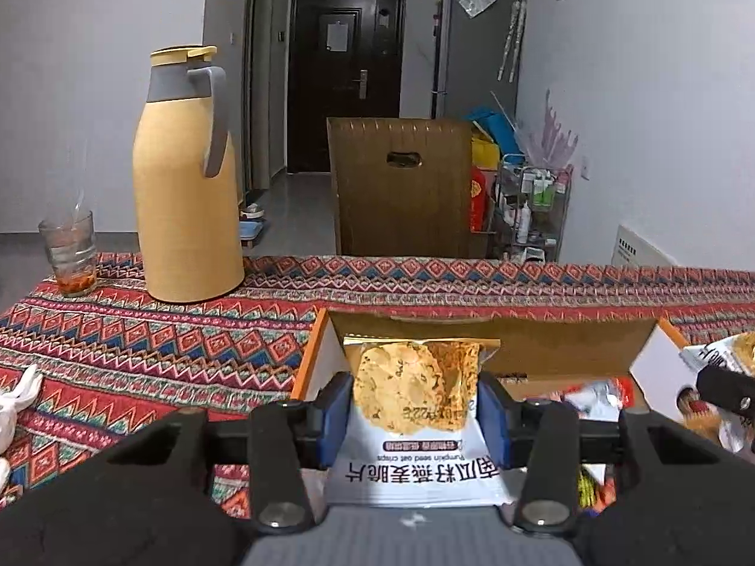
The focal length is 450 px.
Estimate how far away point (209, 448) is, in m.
0.086
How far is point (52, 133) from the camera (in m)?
2.221
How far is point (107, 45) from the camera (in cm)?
206.6
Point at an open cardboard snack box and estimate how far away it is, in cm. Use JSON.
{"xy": [543, 340], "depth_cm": 40.3}
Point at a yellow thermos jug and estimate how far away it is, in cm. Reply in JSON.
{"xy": [183, 188], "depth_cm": 46.2}
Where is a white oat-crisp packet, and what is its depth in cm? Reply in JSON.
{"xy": [414, 423], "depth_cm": 12.9}
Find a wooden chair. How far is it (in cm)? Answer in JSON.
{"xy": [401, 188], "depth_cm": 115.7}
